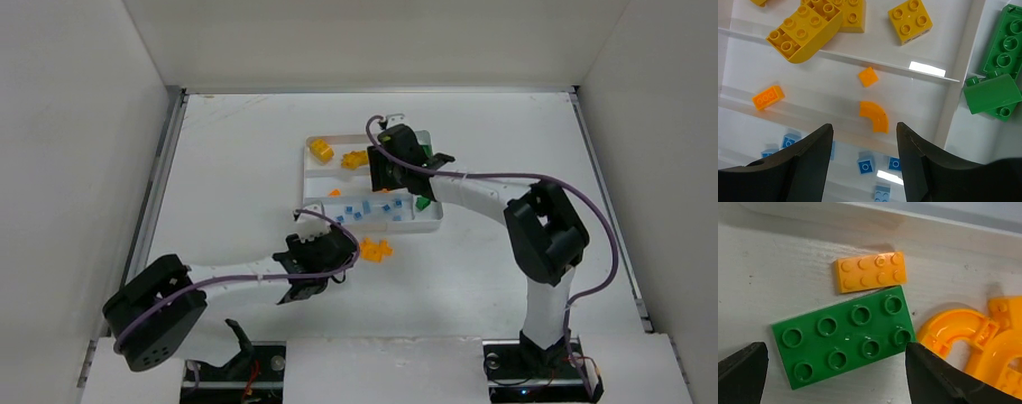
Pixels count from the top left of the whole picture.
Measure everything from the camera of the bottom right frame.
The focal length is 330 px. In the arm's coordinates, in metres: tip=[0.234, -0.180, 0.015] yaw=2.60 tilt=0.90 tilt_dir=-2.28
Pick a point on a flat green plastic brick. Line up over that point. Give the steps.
Flat green plastic brick: pixel (842, 337)
Spot straight below the gripper: (839, 346)
Error right in the image ≈ 0.002 m
Error up in the image ≈ 0.004 m
Image right, in the arm's axes = (cos(yaw), sin(yaw)) = (cos(2.60), sin(2.60)) = (-0.857, 0.516)
Image up, in the arm's axes = (-sin(yaw), cos(yaw)) = (-0.516, -0.857)
Move = error right * image right + error up * image up = 0.002 * (-0.857, 0.516) + 0.004 * (-0.516, -0.857) = (-0.004, -0.002) m
Goal = tip + move = (0.234, -0.180) + (-0.004, -0.002) = (0.230, -0.182) m
Distance to move = sqrt((-0.004)^2 + (-0.002)^2) = 0.004 m
Lined up already (within 0.02 m)? 0.004 < 0.02, so yes
